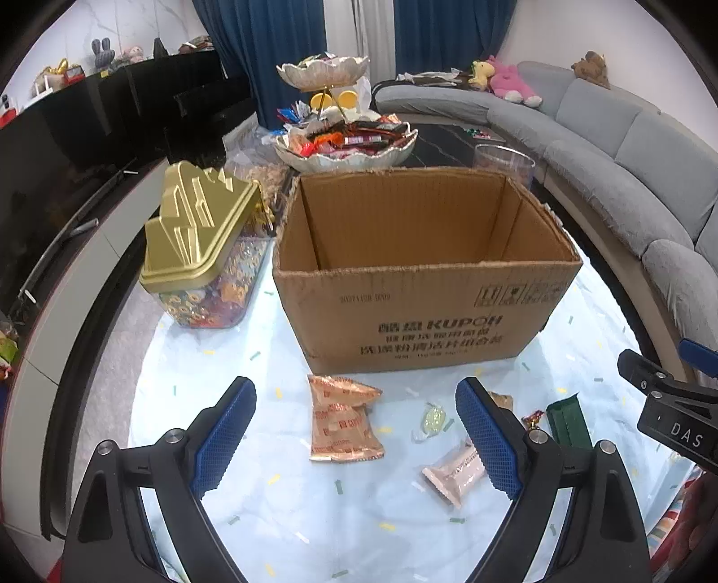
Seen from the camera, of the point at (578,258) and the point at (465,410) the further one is the point at (578,258).
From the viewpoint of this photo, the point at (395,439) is 24 cm away.
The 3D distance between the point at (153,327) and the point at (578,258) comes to 122 cm.
